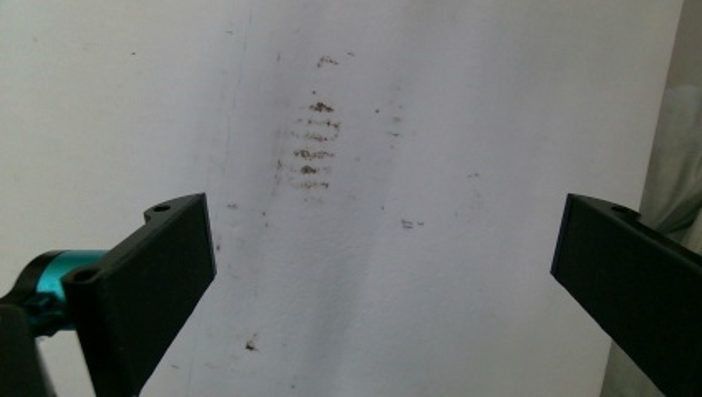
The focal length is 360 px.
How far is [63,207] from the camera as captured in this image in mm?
261

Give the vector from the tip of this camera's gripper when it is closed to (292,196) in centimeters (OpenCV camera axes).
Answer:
(-5.2, -0.9, 14.5)

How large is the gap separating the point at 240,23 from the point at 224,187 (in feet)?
0.389

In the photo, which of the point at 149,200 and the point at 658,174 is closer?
the point at 149,200

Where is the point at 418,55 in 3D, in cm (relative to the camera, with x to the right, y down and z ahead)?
(4.8, -10.2, 25.6)

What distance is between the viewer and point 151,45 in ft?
0.846

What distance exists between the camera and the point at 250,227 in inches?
10.22

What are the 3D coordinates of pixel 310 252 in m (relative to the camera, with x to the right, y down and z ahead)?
(-0.030, 0.039, 0.260)

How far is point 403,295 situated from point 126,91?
0.249 meters

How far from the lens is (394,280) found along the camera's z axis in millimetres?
259

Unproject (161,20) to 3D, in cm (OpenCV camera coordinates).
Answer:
(-13.7, -12.9, 25.8)

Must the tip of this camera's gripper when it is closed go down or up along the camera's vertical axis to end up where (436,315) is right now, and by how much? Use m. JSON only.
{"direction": "down", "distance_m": 0.077}

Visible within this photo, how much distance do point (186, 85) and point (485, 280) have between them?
25.8cm

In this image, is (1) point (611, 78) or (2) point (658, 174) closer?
(1) point (611, 78)

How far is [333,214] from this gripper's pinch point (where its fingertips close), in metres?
0.147

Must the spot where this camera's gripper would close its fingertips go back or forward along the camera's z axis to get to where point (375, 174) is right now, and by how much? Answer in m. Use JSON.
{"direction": "forward", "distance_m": 0.144}

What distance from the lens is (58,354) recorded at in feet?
0.862

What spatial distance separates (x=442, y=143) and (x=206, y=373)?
0.788ft

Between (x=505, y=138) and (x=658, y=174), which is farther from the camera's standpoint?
(x=658, y=174)

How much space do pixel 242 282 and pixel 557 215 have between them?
232mm

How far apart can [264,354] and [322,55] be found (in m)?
0.221

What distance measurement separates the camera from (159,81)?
25.8 cm

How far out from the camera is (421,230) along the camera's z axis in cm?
25.9

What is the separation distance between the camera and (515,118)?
0.841 ft

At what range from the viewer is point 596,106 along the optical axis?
256 mm
